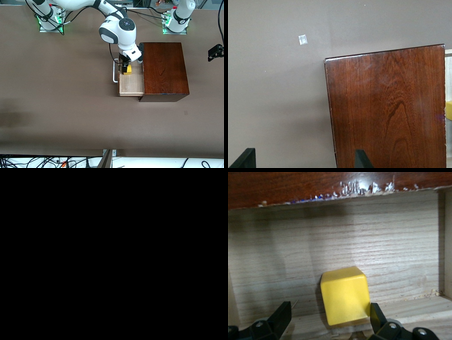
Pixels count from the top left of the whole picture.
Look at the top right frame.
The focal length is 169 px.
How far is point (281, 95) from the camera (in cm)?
58.4
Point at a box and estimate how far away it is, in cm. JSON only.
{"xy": [389, 114], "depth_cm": 37.7}
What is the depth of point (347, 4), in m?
0.538
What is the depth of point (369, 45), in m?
0.557
